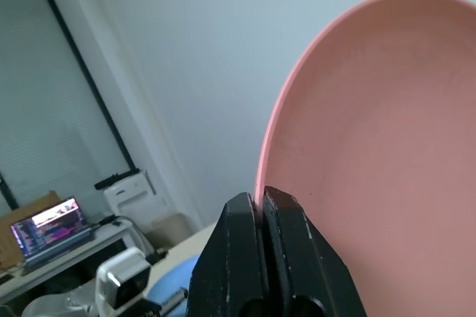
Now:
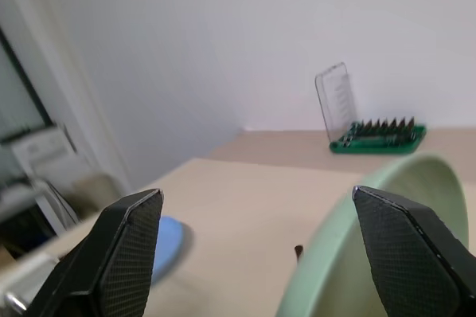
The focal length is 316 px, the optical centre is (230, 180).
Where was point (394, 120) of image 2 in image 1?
hidden
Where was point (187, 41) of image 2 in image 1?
[247, 91]
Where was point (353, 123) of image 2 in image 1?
hidden
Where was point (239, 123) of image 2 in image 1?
hidden
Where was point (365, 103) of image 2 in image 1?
hidden
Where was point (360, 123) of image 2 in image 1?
hidden
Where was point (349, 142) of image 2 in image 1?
hidden
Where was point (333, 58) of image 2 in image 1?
hidden
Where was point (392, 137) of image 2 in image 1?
hidden
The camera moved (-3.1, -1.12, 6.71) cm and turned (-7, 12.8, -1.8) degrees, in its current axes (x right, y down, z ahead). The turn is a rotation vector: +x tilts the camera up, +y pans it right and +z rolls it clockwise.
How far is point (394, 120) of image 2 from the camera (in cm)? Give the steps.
Match in image 1: hidden, so can't triangulate
Depth by eye ~ 61.6 cm
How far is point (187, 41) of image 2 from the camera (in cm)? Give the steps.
Match in image 1: (247, 91)
Lens distortion: small
With the camera's turn undone = (247, 91) rotated by (7, -12.8, 1.8) degrees = (179, 46)
Shift in x = 179 - 187 = -8 px, too small to triangulate
Depth by eye ~ 88.6 cm
